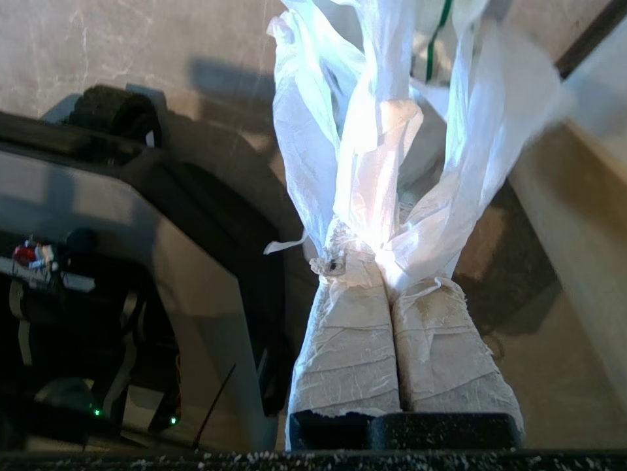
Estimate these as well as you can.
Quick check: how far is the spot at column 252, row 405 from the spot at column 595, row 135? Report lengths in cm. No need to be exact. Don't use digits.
fifty-three centimetres
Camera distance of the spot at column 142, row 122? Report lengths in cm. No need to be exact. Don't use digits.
fifty-nine centimetres
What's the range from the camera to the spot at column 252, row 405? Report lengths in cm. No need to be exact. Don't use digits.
sixty centimetres
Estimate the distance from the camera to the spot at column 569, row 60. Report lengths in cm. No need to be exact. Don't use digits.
fifty-one centimetres
